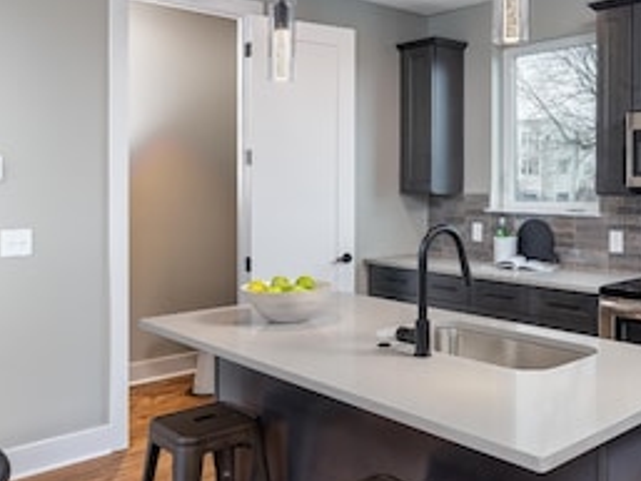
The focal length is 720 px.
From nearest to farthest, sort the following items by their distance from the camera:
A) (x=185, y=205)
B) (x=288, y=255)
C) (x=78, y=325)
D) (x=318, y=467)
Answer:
(x=318, y=467) → (x=78, y=325) → (x=288, y=255) → (x=185, y=205)

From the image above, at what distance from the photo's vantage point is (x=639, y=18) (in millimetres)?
3494

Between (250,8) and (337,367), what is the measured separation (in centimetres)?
297

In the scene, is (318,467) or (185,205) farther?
(185,205)

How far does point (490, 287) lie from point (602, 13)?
1644mm

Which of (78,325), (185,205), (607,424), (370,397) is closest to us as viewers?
(607,424)

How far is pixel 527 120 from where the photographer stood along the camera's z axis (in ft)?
15.2

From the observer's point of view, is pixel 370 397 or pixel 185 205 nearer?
pixel 370 397

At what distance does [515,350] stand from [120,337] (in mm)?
2412

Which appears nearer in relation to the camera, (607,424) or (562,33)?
(607,424)

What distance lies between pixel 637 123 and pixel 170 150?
3470mm

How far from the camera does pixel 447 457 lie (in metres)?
1.87

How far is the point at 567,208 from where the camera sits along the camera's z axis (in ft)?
14.3

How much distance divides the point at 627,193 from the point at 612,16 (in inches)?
37.5

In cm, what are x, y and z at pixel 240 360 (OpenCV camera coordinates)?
(-21, 35, 221)

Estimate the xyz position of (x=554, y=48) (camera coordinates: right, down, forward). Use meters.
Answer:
(1.50, -1.22, 4.39)

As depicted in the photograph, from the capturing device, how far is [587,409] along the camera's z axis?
1.51 meters

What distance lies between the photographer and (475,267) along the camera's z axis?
4.42 metres

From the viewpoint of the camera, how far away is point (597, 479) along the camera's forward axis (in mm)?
1497

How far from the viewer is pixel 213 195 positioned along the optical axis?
5903 millimetres

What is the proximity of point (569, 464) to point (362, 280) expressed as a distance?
350 cm

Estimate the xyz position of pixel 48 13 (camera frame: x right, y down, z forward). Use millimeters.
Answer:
(-1270, -1107, 3826)

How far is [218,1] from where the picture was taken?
14.1 feet
